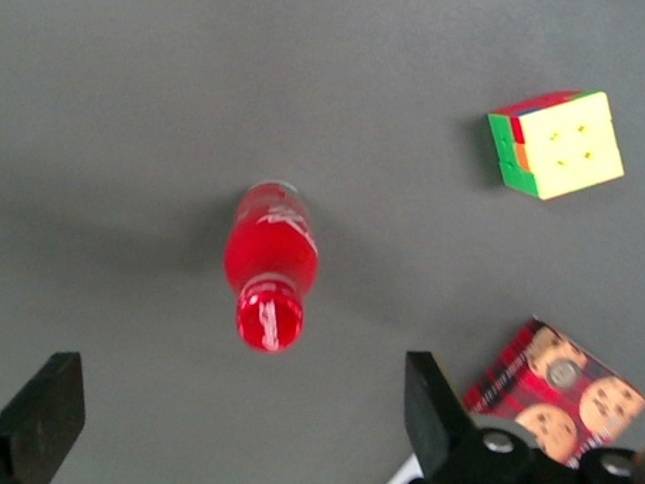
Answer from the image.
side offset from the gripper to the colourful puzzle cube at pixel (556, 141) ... right by 18.9 centimeters
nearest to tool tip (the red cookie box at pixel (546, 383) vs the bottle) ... the bottle
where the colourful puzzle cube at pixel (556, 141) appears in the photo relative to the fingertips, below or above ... above
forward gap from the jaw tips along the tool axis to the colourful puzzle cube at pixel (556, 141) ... 20.2 centimeters
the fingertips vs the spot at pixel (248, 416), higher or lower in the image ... higher
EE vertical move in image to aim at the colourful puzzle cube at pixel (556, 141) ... up
